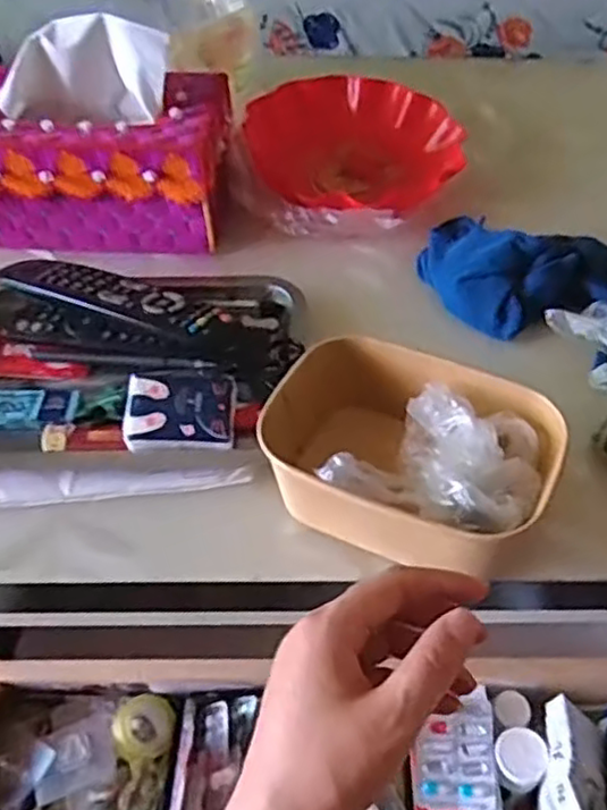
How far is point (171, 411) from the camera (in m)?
0.469
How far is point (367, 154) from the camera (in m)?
0.688
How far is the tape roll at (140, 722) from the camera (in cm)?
57.4
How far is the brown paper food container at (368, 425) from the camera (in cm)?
45.2
